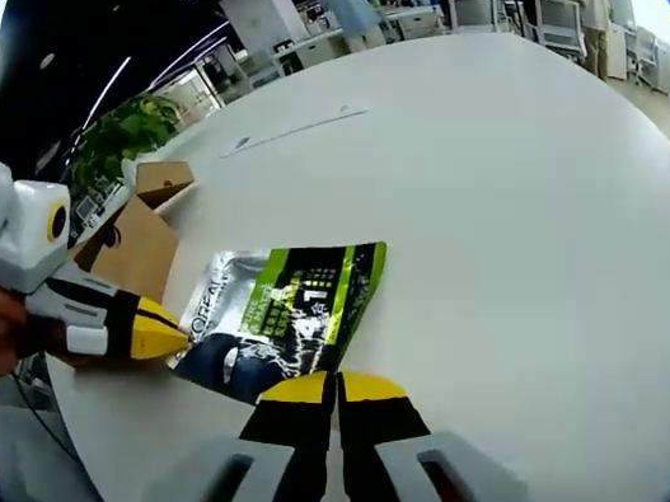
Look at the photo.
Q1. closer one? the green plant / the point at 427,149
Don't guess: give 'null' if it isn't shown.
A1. the point at 427,149

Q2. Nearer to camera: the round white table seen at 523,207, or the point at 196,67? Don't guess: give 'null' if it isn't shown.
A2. the round white table seen at 523,207

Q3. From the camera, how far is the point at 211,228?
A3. ~296 millimetres

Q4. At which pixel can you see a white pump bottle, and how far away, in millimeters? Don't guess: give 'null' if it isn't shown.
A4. null

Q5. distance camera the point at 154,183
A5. ~292 millimetres

